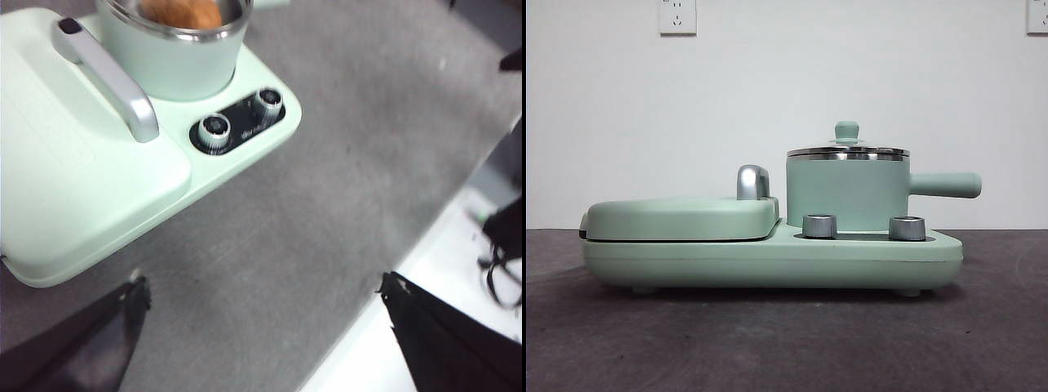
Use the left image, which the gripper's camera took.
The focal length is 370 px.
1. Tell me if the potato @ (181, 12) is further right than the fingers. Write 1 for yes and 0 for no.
0
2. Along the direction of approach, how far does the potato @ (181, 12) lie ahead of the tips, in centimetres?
32.0
